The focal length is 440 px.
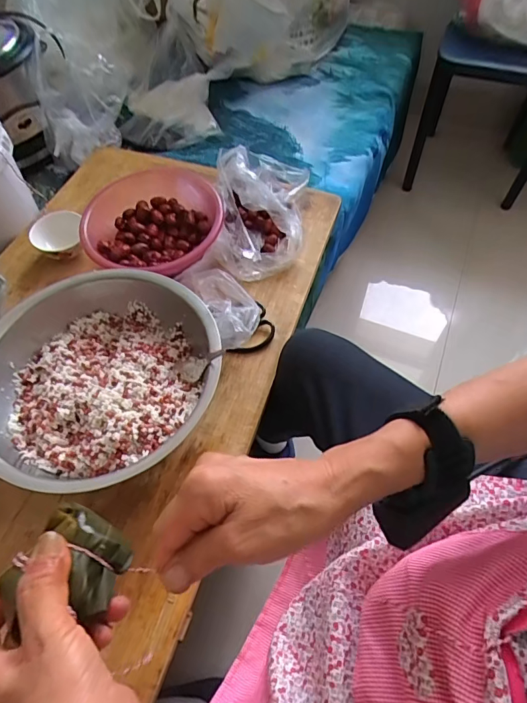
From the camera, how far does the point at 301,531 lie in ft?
0.798

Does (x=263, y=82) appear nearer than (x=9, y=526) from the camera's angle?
No

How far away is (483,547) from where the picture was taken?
0.327 metres

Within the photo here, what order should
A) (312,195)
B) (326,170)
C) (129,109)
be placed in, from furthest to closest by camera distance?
1. (129,109)
2. (326,170)
3. (312,195)

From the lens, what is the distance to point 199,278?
703 millimetres

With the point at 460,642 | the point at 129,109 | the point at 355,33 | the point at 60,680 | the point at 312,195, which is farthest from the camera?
the point at 355,33

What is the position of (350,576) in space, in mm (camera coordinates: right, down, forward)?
(80, 206, 399)

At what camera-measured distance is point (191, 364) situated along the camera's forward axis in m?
0.606

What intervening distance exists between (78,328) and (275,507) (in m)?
0.516

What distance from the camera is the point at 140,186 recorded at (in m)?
0.787

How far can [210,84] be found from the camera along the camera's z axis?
40.02 inches

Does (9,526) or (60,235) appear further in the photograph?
(60,235)

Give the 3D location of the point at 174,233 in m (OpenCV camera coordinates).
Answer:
(-0.157, -0.208, 0.770)

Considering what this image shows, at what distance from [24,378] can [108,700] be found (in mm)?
487

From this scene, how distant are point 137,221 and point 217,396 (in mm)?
357

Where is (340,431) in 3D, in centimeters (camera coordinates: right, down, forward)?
(9.3, 9.7, 52.5)

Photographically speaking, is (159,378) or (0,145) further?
(0,145)

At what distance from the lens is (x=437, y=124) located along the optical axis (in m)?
1.416

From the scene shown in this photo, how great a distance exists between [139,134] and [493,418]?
94.4 cm

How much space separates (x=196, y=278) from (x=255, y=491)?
1.667 feet

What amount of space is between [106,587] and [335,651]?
208 millimetres

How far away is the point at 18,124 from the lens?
0.831 metres

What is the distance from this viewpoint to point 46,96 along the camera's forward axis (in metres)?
0.853
